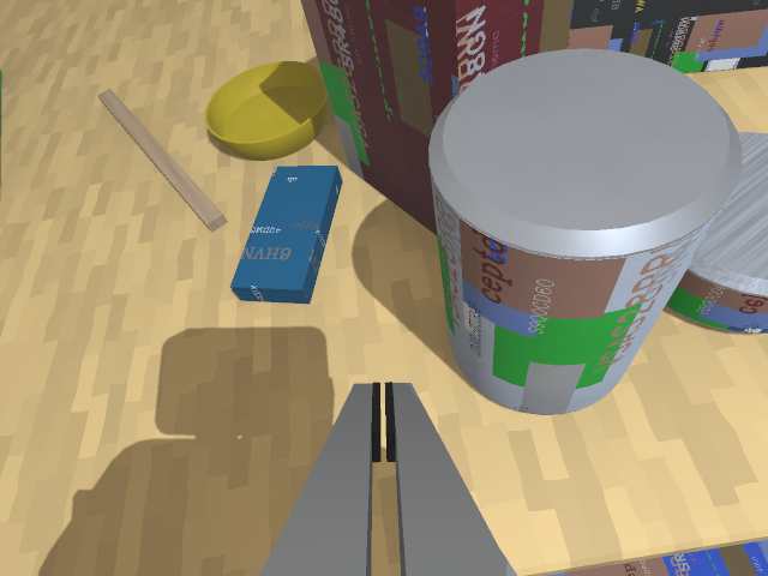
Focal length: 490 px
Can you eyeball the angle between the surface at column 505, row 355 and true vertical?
0 deg

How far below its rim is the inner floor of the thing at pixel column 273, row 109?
1.5 cm

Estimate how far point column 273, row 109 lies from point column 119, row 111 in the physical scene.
11.7 cm

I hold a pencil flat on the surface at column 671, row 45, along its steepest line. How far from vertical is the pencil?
0 deg

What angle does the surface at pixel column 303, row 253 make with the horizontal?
1 deg

